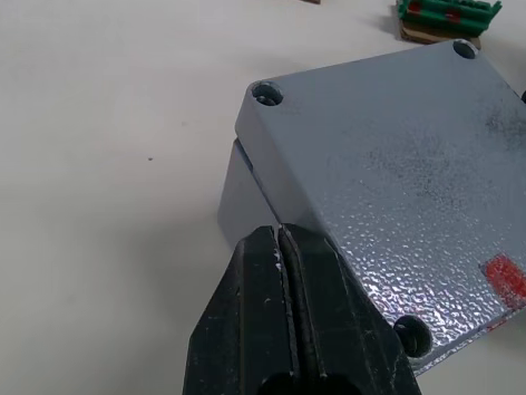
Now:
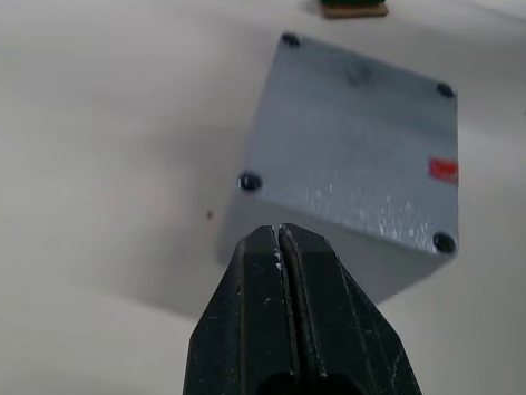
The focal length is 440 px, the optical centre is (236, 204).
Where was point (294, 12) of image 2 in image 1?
[366, 28]
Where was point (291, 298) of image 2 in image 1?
on the gripper
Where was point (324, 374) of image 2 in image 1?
on the gripper
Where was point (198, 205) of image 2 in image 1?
hidden
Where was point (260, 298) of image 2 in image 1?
on the gripper
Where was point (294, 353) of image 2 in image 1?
on the gripper
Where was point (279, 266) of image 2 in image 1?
on the gripper
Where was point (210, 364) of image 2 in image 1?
on the gripper
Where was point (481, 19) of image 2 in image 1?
out of view
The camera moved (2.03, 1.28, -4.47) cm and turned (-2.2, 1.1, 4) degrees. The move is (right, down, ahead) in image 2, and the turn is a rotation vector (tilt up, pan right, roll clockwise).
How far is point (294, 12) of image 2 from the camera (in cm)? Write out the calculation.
In image 1: (366, 28)
Lens distortion: small
Corrected for the turn = (366, 28) rotated by (2.2, -1.1, -4) degrees = (346, 1)
Disparity in x = 346 - 294 = 52 px
Pixels from centre = 346 - 236 = 110 px
Depth = (focal length * move right - pixels from centre * move ahead) / disparity = (440 * 2.03 - 110 * (-4.47)) / 52 = (893.2 - (-491.7)) / 52 = 1384.9 / 52 = 26.6 cm
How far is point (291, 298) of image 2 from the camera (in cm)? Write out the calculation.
In image 1: it moves with the camera, so can't triangulate
Depth by eye ~ 7.1 cm
